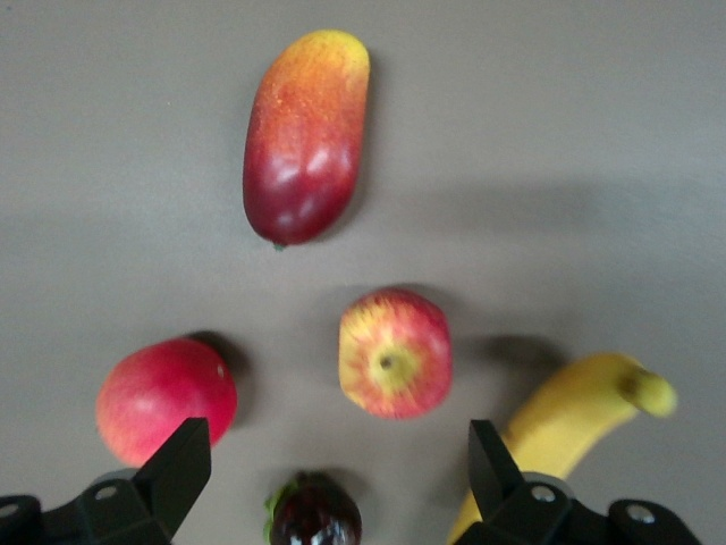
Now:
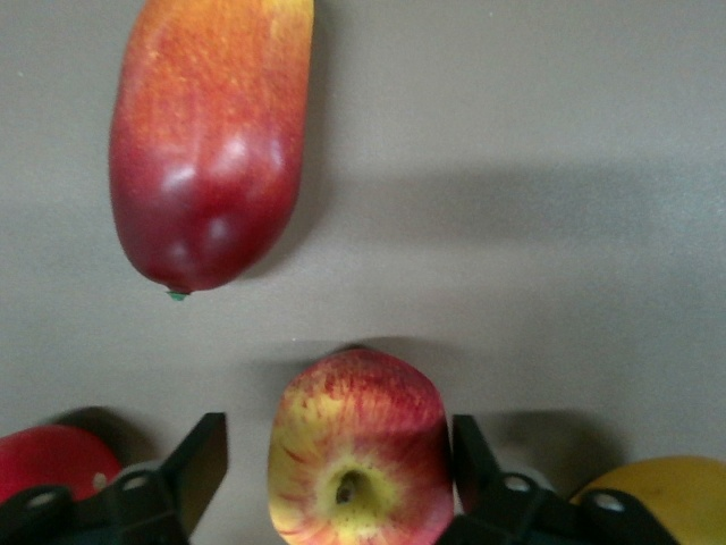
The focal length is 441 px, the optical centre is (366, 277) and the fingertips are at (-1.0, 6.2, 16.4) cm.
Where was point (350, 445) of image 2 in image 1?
[391, 334]
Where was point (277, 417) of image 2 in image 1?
[344, 322]
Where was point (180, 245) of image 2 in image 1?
[287, 215]
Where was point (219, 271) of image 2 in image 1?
[307, 233]
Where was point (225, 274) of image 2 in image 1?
[311, 234]
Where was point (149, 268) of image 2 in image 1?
[265, 229]
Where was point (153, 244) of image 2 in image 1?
[271, 214]
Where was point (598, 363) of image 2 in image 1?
[552, 306]
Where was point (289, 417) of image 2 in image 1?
[353, 318]
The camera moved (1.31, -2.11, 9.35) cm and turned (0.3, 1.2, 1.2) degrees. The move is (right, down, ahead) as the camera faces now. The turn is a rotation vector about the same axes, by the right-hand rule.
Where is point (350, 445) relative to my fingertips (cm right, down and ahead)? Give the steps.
In image 1: (391, 334)
Lens distortion: small
Corrected for the turn = (391, 334) rotated by (-0.3, -1.2, -1.2) degrees = (383, 336)
Shift in y = 336 - 445 = -109 px
Pixels from centre = 336 - 277 = 59 px
Depth = (focal length × move down - pixels from centre × move ahead) / shift = (441 × (-2.11) - 59 × 9.35) / (-109) = (-930.51 - 551.65) / (-109) = -1482.16 / (-109) = 13.6 cm
Right of the camera = (x - centre x) × depth / focal length = (350 - 366) × 13.6 / 441 = -0.5 cm
Down from the camera = (y - centre y) × depth / focal length = (445 - 277) × 13.6 / 441 = 5.2 cm
Offset = (right, down, depth) - fingertips = (-0.5, 5.2, 13.6) - (-1.0, 6.2, 16.4) = (0.5, -1.0, -2.8) cm
Is that point where the fingertips would close? maybe
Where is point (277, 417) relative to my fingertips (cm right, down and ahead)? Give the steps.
In image 1: (344, 322)
Lens distortion: small
Corrected for the turn = (344, 322) rotated by (-0.3, -1.2, -1.2) degrees = (336, 325)
Shift in y = 325 - 417 = -92 px
Pixels from centre = 325 - 277 = 48 px
Depth = (focal length × move down - pixels from centre × move ahead) / shift = (441 × (-2.11) - 48 × 9.35) / (-92) = (-930.51 - 448.8) / (-92) = -1379.31 / (-92) = 15.0 cm
Right of the camera = (x - centre x) × depth / focal length = (277 - 366) × 15.0 / 441 = -3.0 cm
Down from the camera = (y - centre y) × depth / focal length = (417 - 277) × 15.0 / 441 = 4.8 cm
Offset = (right, down, depth) - fingertips = (-3.0, 4.8, 15.0) - (-1.0, 6.2, 16.4) = (-2.0, -1.4, -1.4) cm
Is that point where the fingertips would close? maybe
